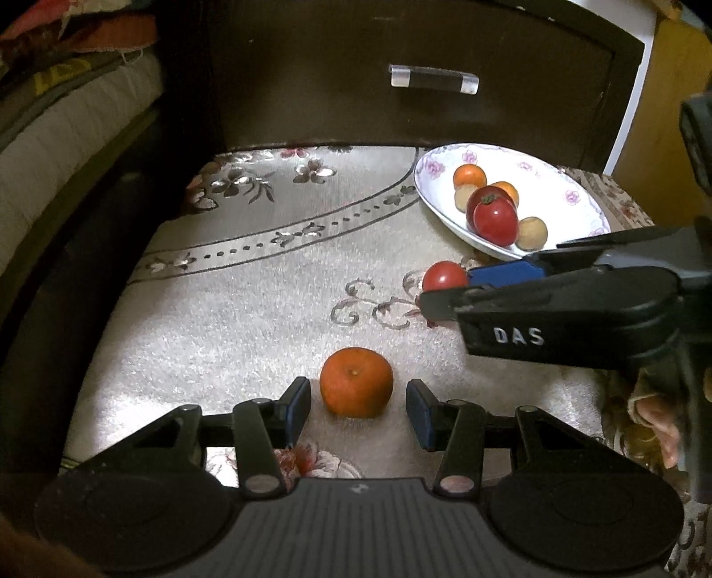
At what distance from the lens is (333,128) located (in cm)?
31.3

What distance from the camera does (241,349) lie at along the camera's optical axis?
17.9cm

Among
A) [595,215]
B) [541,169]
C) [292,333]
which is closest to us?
[292,333]

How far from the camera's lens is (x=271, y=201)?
0.273 m

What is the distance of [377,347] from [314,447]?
67 millimetres

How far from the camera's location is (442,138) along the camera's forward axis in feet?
1.061

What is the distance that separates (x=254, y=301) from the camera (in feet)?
0.661

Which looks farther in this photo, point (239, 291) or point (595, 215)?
point (595, 215)

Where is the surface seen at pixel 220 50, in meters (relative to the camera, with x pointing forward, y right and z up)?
(0.230, -0.135, 0.253)

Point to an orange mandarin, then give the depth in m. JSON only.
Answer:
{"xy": [356, 383], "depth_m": 0.142}

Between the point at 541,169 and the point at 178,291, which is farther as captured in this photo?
the point at 541,169

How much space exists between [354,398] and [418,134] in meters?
0.299

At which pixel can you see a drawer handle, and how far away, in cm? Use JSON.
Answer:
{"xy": [434, 81], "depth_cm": 25.8}

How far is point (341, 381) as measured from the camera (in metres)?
0.143

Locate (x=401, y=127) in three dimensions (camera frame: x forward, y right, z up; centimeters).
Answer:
(31.5, 4.6, 19.3)

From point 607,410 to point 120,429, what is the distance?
283mm

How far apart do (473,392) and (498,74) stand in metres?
0.314

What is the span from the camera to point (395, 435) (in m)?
0.152

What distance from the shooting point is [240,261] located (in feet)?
0.738
